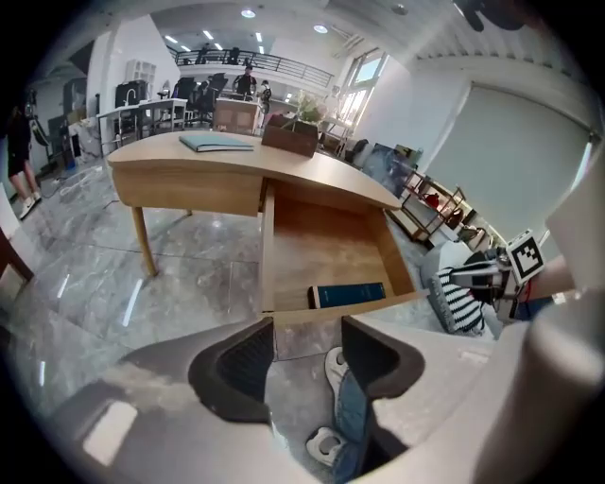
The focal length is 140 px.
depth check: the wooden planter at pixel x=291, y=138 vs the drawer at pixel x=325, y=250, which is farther The wooden planter
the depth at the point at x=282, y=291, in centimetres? Approx. 24.4 centimetres
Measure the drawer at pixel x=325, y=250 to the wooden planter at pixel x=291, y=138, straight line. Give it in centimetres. Approx. 40.5 centimetres
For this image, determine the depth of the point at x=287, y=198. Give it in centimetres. Approx. 36.6 centimetres
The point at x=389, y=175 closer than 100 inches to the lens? Yes
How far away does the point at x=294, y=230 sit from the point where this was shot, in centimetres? Approx. 32.5 centimetres
